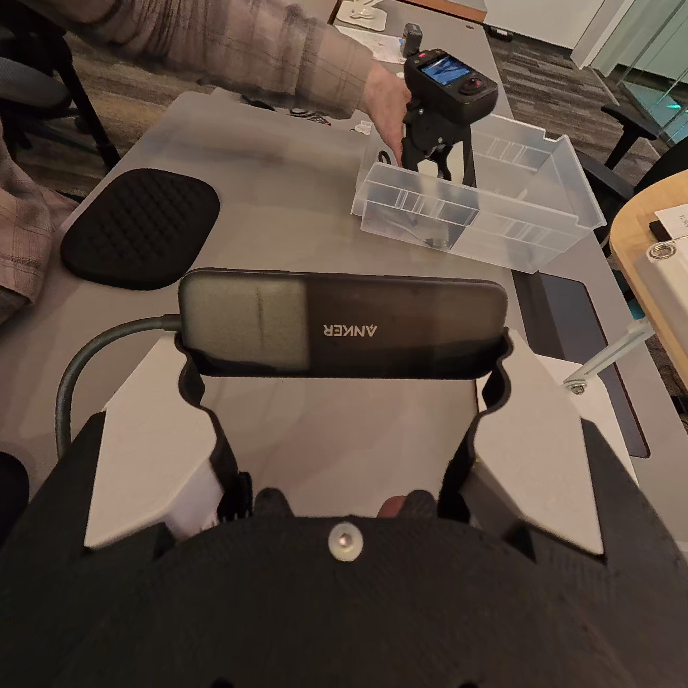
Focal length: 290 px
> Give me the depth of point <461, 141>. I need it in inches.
It's roughly 14.7 in from the lens.
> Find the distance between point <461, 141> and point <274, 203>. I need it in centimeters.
approx 26.1 cm
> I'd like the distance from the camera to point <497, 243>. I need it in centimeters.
I'd estimate 38.5 cm.
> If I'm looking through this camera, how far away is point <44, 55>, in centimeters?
Somewhere near 107.6 cm.
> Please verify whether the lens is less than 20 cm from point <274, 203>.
no
